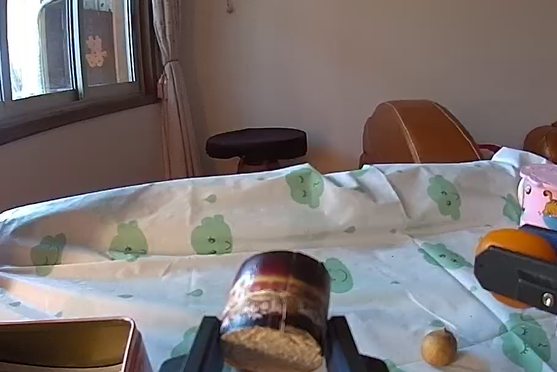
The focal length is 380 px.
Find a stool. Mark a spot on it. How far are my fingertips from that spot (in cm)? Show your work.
Where the fingertips would meet: at (272, 330), depth ~ 13.1 cm
Stool: at (261, 149), depth ~ 201.7 cm
Ahead = object depth - fingertip depth = 201.7 - 13.1 = 188.6 cm
Right of the fingertips ~ -6.3 cm
Down from the fingertips ~ -49.1 cm
Total distance = sqrt(ahead**2 + right**2 + down**2) = sqrt(188.6**2 + (-6.3)**2 + (-49.1)**2) = 195.0 cm
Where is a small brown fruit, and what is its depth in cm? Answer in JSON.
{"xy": [438, 348], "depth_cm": 21.6}
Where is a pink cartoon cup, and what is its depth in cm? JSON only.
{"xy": [554, 196], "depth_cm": 33.4}
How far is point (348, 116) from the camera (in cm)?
240.0
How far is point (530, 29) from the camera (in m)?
1.89
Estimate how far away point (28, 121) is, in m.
1.19
